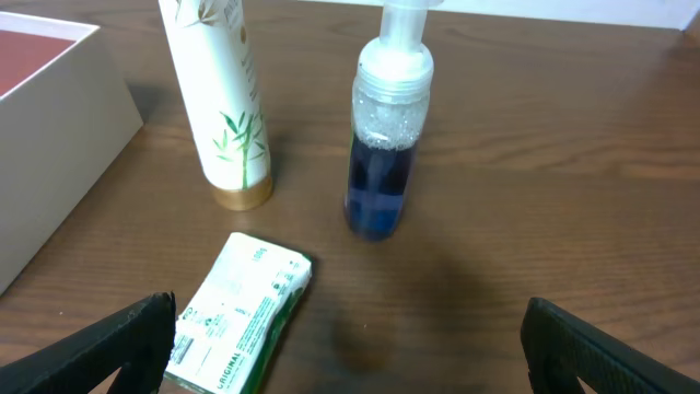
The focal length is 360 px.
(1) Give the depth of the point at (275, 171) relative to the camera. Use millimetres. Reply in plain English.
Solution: Along the camera's viewing axis, the point at (275, 171) is 300 mm out.
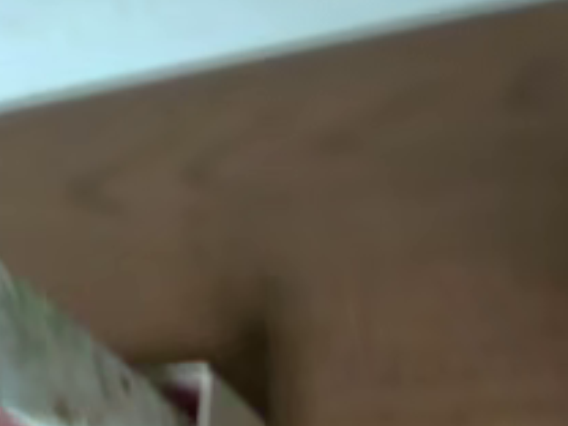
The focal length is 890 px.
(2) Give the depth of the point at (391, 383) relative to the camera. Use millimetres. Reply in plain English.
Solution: Along the camera's viewing axis, the point at (391, 383) is 523 mm out.
